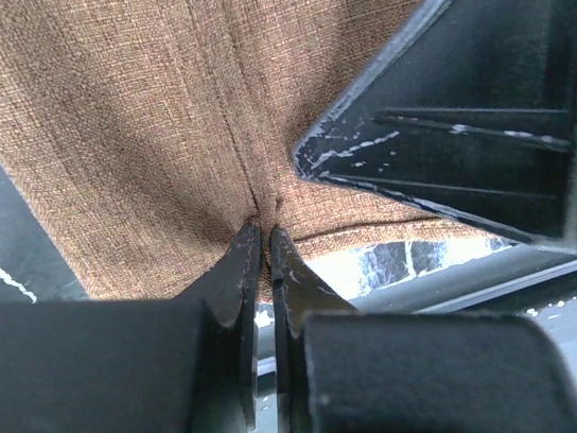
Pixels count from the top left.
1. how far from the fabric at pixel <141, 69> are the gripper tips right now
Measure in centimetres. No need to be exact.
7
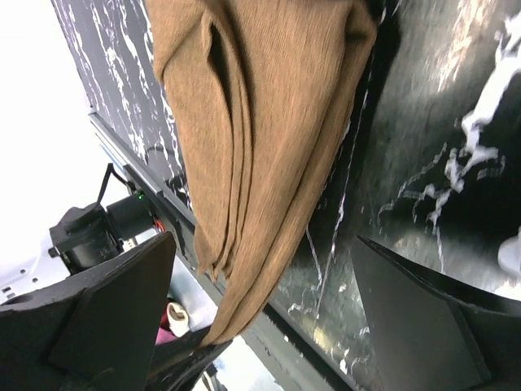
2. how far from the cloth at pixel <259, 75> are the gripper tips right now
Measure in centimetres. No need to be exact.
8
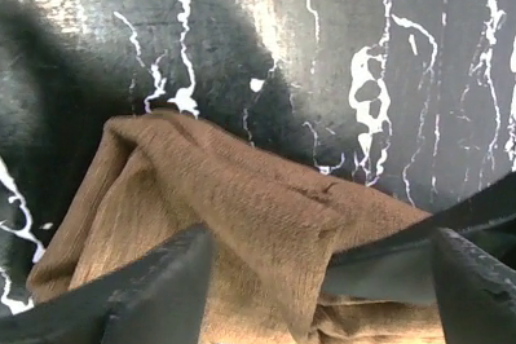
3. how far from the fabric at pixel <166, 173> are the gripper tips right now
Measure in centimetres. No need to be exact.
5
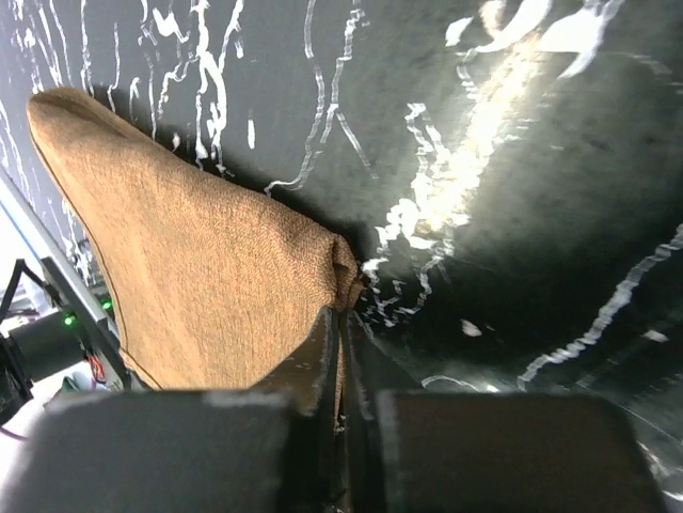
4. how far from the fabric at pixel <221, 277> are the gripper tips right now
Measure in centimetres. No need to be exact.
6
